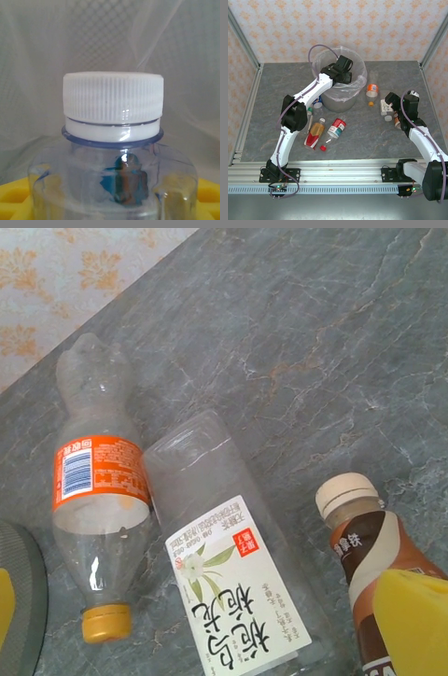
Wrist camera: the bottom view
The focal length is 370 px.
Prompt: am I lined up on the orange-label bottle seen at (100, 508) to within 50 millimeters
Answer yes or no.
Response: No

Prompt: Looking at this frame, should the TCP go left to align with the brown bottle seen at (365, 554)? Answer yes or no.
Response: No

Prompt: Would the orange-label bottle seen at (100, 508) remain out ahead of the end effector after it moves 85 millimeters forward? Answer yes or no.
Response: Yes

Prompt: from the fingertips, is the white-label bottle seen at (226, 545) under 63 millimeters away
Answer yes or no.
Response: No

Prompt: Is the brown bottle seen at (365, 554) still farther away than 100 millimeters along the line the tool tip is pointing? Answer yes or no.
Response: No

